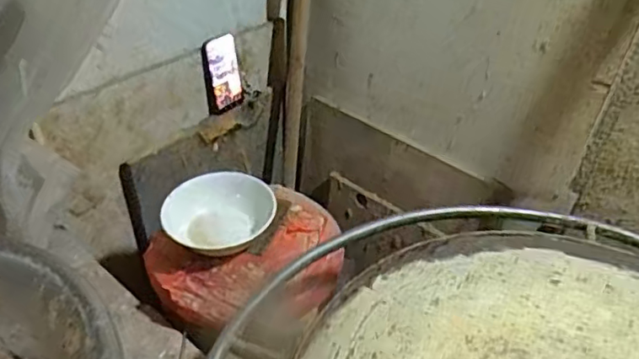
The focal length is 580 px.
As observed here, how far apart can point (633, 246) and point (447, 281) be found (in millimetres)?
334

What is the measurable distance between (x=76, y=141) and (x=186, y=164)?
24.3 cm

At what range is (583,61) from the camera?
0.95 metres

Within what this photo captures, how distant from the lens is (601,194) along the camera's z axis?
101.9cm

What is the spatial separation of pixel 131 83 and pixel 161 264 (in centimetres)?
35.9

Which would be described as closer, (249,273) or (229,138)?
(249,273)

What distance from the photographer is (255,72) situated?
4.221 feet

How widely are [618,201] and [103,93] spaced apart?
3.031 ft

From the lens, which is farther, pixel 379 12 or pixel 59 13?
pixel 379 12

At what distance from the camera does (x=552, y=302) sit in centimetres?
71.9

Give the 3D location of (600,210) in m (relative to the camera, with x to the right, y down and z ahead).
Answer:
(0.498, 0.055, 1.030)

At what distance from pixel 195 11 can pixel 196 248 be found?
480 millimetres

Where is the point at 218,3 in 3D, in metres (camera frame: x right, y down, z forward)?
(-0.202, -0.353, 1.167)

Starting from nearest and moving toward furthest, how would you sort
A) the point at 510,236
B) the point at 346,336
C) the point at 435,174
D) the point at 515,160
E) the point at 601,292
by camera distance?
the point at 346,336, the point at 601,292, the point at 510,236, the point at 515,160, the point at 435,174

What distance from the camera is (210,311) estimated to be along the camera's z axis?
0.90m

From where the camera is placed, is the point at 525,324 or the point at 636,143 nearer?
the point at 525,324

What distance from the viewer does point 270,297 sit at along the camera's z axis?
886 mm

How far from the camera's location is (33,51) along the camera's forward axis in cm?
88.1

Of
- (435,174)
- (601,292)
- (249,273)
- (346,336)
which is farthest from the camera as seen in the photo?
(435,174)

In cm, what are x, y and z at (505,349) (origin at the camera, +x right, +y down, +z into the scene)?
(21.0, 19.2, 65.5)

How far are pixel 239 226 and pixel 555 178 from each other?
1.878ft

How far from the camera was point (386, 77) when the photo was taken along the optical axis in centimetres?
123.1

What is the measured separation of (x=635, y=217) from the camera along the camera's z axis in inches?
39.12
